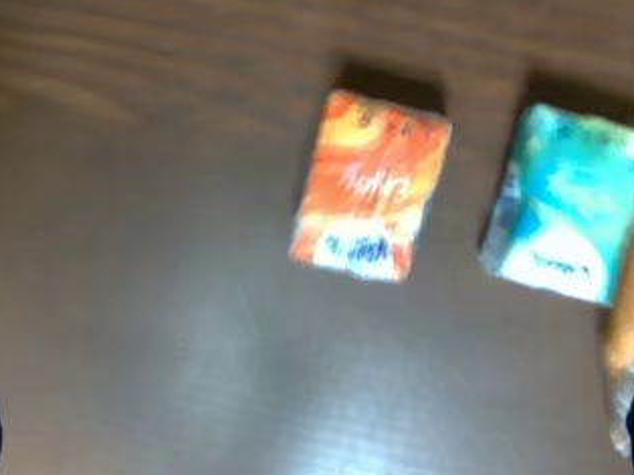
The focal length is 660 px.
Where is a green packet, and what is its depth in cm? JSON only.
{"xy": [582, 160], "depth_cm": 26.2}
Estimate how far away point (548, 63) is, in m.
0.289
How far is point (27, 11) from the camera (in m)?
0.301
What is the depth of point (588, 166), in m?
0.262
